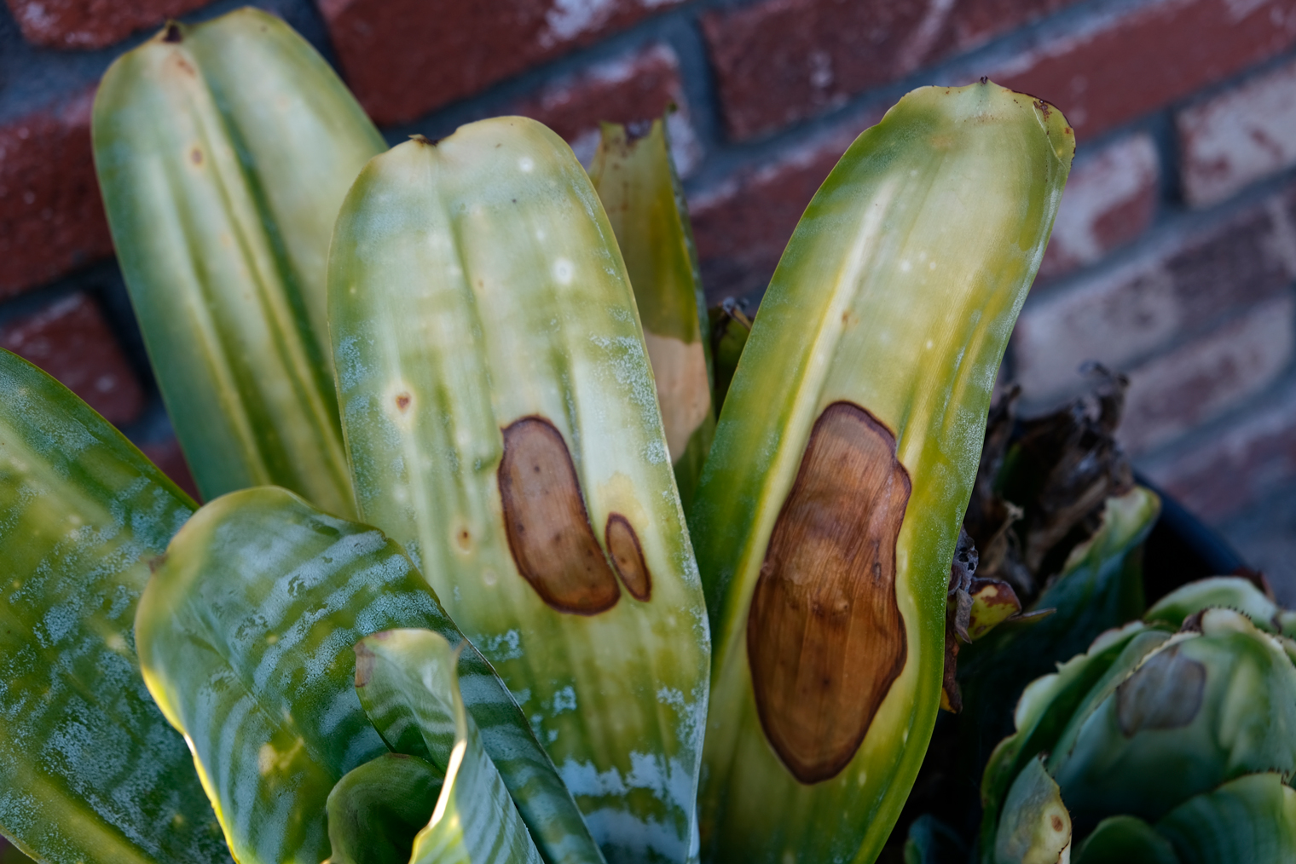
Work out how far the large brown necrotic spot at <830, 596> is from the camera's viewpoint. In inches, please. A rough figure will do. By my estimate, the large brown necrotic spot at <830, 596> is 12 inches from the camera.
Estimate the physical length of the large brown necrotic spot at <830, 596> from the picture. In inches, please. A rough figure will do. The span of the large brown necrotic spot at <830, 596> along its longest direction is 3 inches.
